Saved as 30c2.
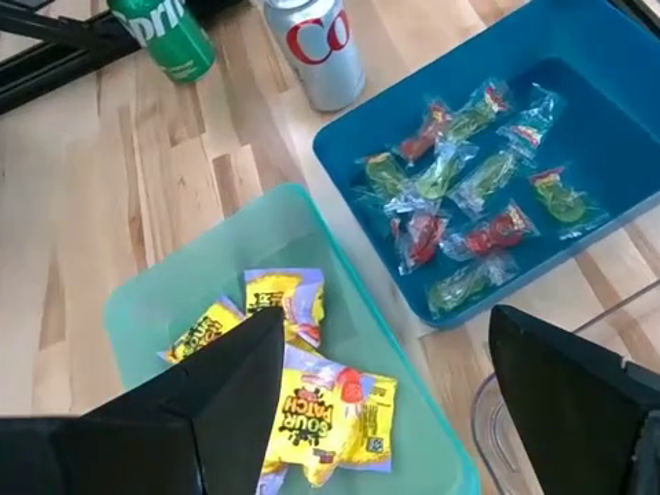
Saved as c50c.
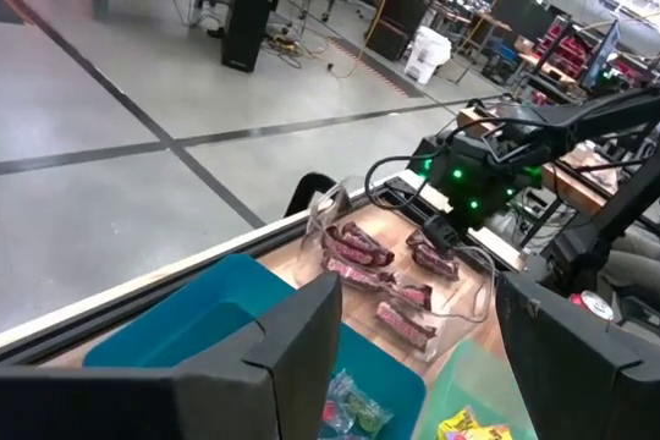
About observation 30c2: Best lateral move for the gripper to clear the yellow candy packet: right.
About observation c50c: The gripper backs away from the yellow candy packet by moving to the left.
